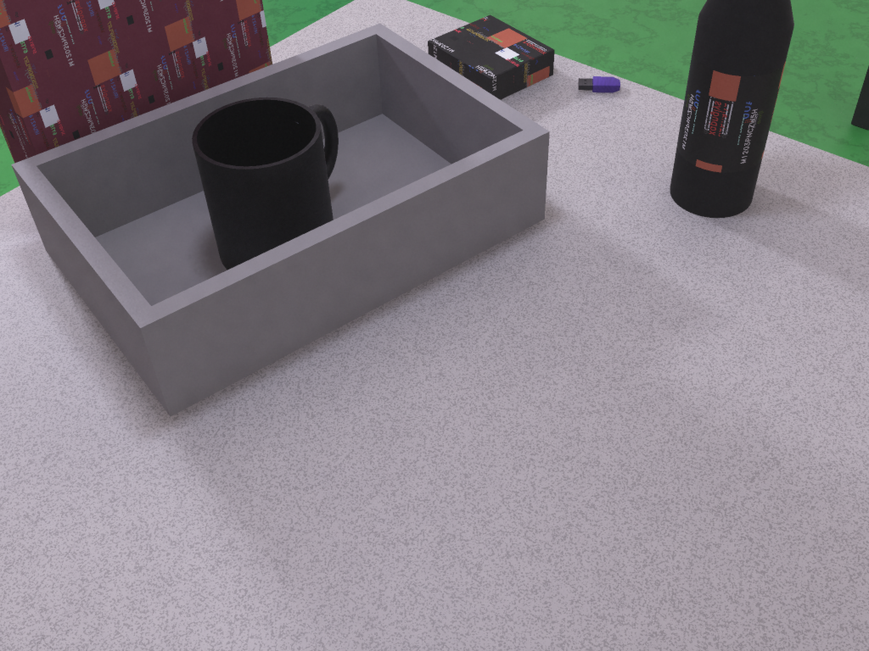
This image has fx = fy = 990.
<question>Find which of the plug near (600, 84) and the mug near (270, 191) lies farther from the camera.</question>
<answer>Between the plug near (600, 84) and the mug near (270, 191), the more distant from the lens is the plug.</answer>
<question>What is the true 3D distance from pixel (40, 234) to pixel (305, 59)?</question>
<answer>The segment joining pixel (40, 234) and pixel (305, 59) has a length of 0.231 m.</answer>
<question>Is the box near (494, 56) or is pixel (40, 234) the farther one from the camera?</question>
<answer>Between pixel (40, 234) and the box near (494, 56), the one that lies farther from the camera is the box near (494, 56).</answer>
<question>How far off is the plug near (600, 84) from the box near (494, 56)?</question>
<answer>The distance from the box near (494, 56) to the plug near (600, 84) is 0.093 m.</answer>
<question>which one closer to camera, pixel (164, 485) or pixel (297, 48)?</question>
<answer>When pixel (164, 485) and pixel (297, 48) are compared by distance to the camera, the closer is pixel (164, 485).</answer>
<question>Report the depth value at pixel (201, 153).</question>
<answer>Relative to the camera, pixel (201, 153) sits at a depth of 0.619 m.</answer>
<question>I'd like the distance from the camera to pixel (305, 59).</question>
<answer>The camera sees pixel (305, 59) at a depth of 0.744 m.</answer>
